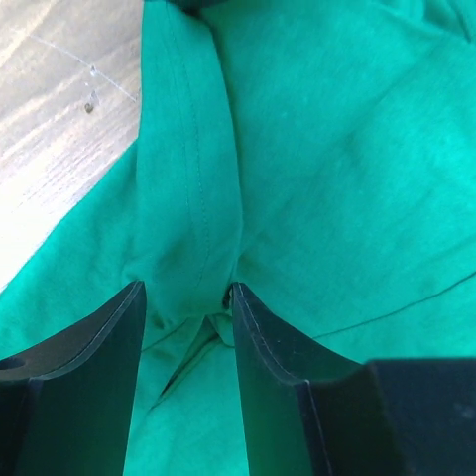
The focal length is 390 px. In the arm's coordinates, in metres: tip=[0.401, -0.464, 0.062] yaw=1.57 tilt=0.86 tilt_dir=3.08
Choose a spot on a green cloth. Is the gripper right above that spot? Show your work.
Green cloth: pixel (321, 159)
Where the gripper would land: (186, 286)
Offset right in the picture ≈ 0.065 m
Offset up in the picture ≈ 0.057 m
Picture right, in the arm's axes = (cos(yaw), sin(yaw)) = (cos(1.57), sin(1.57)) = (0.001, 1.000)
Picture up, in the arm's axes = (-sin(yaw), cos(yaw)) = (-1.000, 0.001)
Move = offset right · picture right + offset up · picture up = 0.065 · (0.001, 1.000) + 0.057 · (-1.000, 0.001) = (-0.057, 0.065) m
Target = tip + move = (0.401, -0.464) + (-0.057, 0.065) = (0.344, -0.399) m
Length of the move = √((-0.057)² + 0.065²) = 0.086 m
Lined up (within 0.02 m)? 0.086 ≥ 0.02, so no
